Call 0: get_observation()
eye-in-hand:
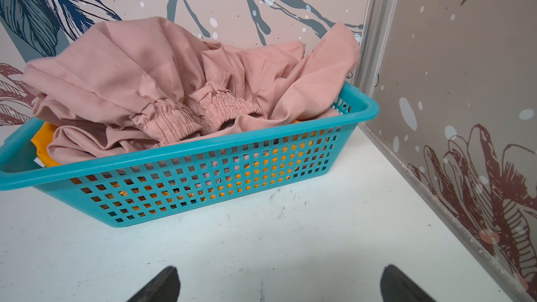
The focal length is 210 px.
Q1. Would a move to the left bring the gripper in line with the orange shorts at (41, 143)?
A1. Yep.

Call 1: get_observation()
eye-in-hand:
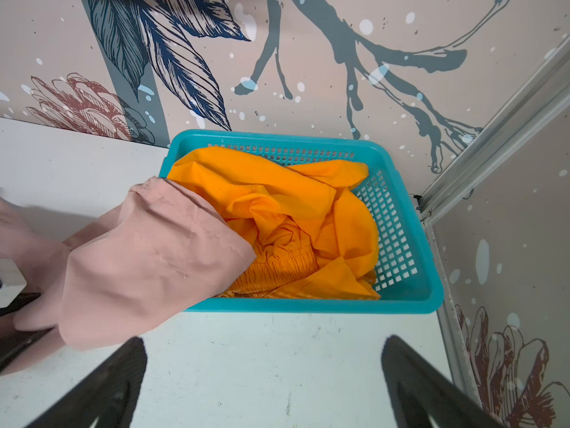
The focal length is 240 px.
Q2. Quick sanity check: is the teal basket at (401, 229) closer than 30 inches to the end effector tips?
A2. Yep.

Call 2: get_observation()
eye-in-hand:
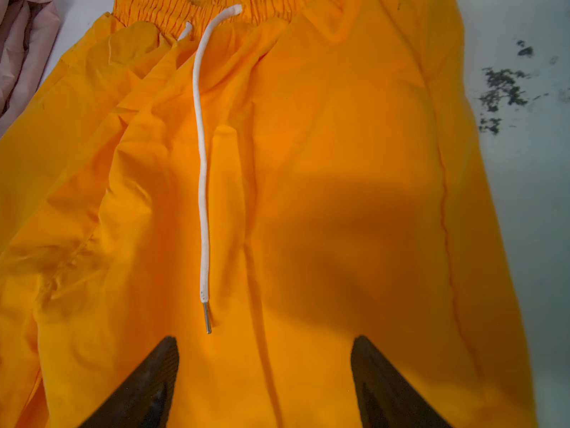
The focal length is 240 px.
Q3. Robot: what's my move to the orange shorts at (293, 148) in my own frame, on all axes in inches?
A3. 0.9 inches to the right / 1.8 inches up / 4.4 inches forward.

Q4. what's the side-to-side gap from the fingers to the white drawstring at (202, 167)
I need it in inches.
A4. 1.7 inches to the left.

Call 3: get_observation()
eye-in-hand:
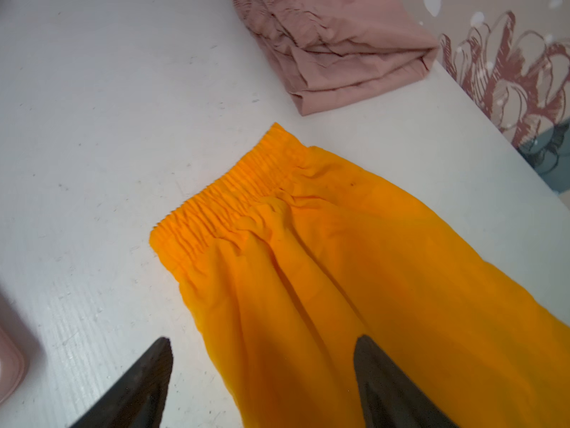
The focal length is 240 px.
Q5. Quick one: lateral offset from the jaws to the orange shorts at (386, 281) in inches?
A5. 4.7 inches to the right.

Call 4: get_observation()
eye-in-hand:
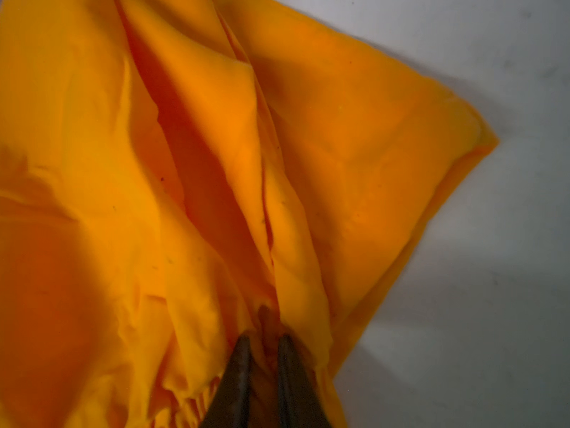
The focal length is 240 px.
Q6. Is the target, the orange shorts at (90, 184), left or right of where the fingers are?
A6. Left.

